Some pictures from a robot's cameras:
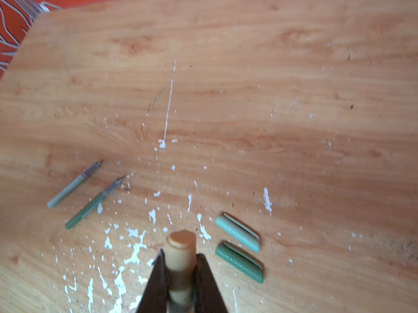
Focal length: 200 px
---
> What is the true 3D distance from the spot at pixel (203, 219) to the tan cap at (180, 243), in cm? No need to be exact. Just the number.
21
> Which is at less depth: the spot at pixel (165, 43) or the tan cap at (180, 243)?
tan cap at (180, 243)
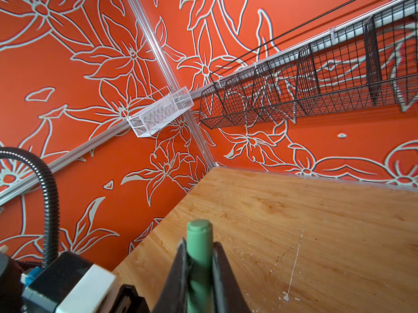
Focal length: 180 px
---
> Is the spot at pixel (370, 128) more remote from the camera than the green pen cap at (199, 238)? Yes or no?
Yes
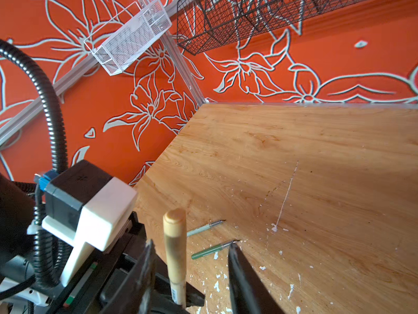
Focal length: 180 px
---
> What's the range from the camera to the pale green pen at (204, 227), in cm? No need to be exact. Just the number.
46
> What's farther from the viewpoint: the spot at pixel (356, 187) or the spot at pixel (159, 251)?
spot at pixel (159, 251)
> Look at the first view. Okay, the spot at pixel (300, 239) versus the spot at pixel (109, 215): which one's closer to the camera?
spot at pixel (300, 239)
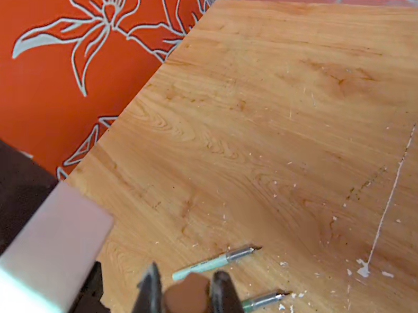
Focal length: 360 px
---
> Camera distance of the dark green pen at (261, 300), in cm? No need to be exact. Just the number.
42
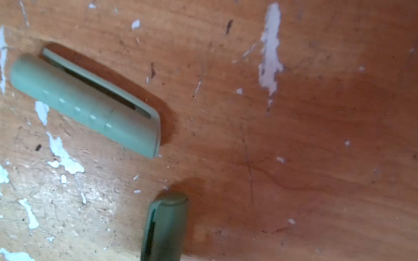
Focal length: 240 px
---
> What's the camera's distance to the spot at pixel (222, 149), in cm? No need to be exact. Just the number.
10
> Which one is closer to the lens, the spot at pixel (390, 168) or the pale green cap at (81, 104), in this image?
pale green cap at (81, 104)
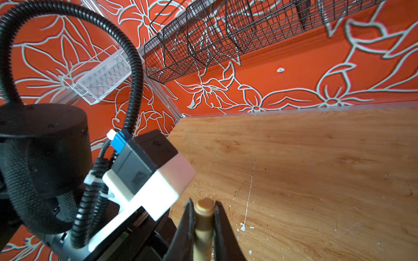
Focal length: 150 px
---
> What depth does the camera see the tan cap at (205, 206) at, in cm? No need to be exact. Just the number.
8
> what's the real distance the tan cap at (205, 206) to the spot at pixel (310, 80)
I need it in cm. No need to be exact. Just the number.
49
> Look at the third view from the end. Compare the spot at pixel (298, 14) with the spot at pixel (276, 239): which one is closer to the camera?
spot at pixel (276, 239)
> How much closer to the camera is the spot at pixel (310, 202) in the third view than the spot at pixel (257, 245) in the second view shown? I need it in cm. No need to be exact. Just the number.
12
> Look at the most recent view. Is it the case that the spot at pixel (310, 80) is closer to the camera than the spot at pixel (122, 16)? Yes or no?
Yes
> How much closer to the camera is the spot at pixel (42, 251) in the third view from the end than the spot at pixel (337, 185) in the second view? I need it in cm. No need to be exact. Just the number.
46
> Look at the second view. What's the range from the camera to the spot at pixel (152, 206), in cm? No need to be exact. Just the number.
82
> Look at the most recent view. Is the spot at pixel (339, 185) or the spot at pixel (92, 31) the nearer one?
spot at pixel (339, 185)
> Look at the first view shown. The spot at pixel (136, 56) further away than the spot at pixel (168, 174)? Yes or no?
Yes
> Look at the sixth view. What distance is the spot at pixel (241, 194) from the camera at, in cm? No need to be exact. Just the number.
40
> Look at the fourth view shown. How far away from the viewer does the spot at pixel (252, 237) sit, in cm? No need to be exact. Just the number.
47
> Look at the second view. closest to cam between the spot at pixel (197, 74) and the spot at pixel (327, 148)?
spot at pixel (327, 148)
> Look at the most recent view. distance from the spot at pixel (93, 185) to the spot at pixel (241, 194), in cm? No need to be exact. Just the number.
37
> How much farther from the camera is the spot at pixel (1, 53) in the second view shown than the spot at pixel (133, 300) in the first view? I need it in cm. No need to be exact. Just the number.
23
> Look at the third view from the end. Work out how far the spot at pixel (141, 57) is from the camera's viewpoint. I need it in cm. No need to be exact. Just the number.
82
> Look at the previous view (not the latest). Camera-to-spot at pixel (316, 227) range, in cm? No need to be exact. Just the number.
11
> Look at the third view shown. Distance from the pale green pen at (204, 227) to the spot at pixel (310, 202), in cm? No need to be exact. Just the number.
24
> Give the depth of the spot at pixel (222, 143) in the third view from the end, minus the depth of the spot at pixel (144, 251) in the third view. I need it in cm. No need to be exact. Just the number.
50
